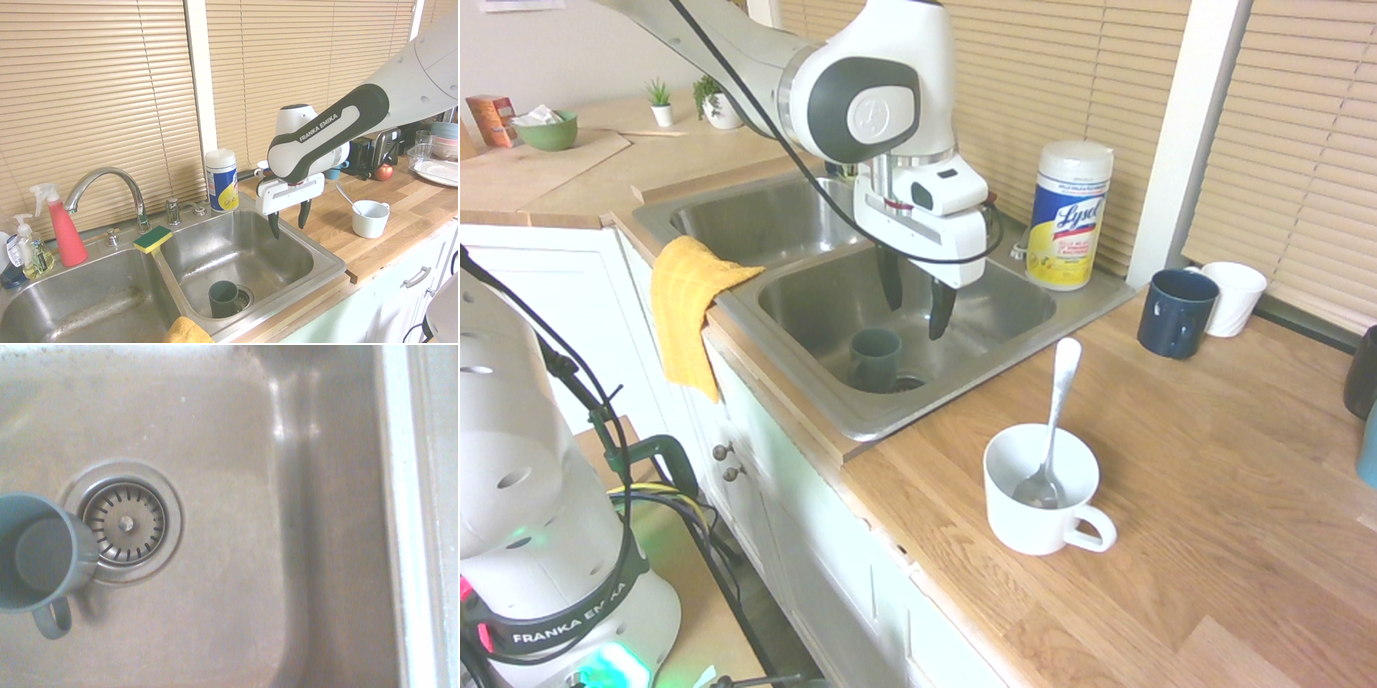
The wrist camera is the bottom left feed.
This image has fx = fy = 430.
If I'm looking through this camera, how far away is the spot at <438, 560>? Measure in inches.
7.9 in
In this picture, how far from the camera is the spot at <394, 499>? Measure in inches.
8.0 in
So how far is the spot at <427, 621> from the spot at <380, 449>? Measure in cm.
8.2 cm
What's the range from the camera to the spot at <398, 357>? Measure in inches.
8.2 in
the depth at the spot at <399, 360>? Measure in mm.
207 mm
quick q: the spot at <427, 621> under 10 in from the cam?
yep
